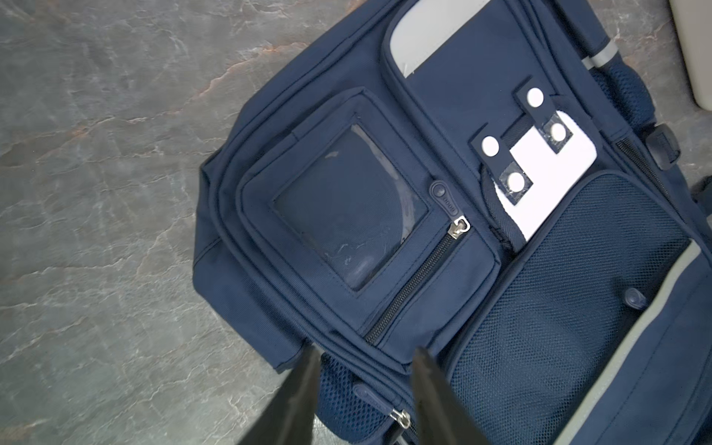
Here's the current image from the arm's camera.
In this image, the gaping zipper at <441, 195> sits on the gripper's right.
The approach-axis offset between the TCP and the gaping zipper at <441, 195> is 3.9 in.
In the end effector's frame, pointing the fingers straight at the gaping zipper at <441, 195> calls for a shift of 2.3 in to the right and 0.9 in up.
